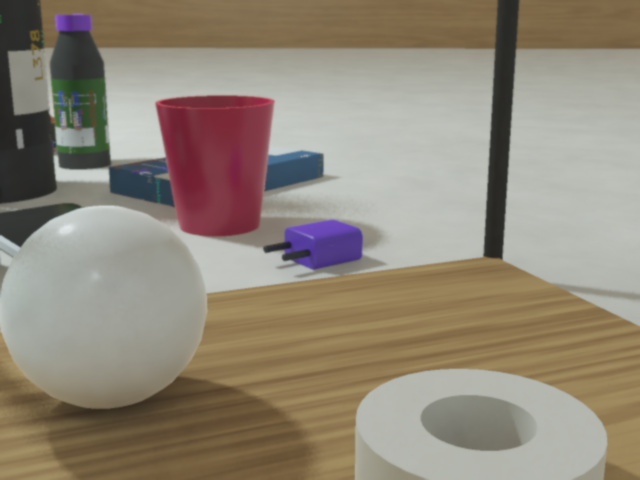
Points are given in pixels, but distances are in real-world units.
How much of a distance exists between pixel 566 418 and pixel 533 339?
0.343 ft

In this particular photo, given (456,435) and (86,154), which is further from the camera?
(86,154)

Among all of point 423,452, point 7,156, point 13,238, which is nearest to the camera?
point 423,452

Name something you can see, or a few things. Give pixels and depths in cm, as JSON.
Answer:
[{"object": "bottle", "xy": [79, 96], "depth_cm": 72.0}, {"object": "ball", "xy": [103, 307], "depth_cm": 24.2}]

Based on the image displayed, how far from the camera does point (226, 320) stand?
35.3 cm

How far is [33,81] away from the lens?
0.613 m

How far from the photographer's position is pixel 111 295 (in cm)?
24.4

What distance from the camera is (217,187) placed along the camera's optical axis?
1.685 feet

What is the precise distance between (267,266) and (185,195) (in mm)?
89

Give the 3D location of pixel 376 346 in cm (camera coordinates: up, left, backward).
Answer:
(-4.2, -2.2, -32.6)

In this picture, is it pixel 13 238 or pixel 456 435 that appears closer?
pixel 456 435

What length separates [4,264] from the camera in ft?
1.546

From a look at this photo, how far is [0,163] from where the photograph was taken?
606 millimetres

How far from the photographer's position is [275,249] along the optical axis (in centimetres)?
46.7

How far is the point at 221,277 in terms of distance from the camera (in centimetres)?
44.9

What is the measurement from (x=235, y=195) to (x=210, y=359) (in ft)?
0.715

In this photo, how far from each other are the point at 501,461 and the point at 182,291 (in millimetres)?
109

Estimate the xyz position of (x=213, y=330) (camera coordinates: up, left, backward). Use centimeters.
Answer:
(-3.8, 4.4, -34.2)
